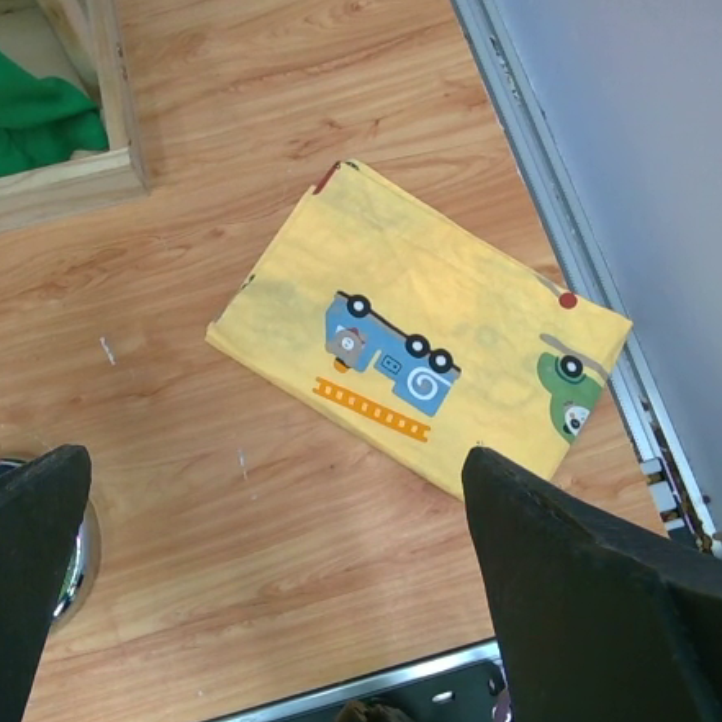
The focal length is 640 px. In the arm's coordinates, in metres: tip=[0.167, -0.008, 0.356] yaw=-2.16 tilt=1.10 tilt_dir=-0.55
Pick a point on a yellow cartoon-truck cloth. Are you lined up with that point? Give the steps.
Yellow cartoon-truck cloth: at (377, 311)
Where the gripper would land, going straight down: (320, 514)
Gap right in the picture ≈ 0.046 m
Gap up in the picture ≈ 0.157 m
Picture right, in the arm's axes = (cos(yaw), sin(yaw)) = (cos(-2.16), sin(-2.16)) = (-0.556, -0.831)
Picture up, in the arm's axes = (-sin(yaw), cos(yaw)) = (0.831, -0.556)
Move = gap right × picture right + gap up × picture up = 0.046 × (-0.556, -0.831) + 0.157 × (0.831, -0.556) = (0.105, -0.126) m
Target = tip + move = (0.167, -0.008) + (0.105, -0.126) = (0.272, -0.134) m
Distance to move = √(0.105² + (-0.126)²) = 0.164 m
Lined up (within 0.02 m)? 0.164 ≥ 0.02, so no
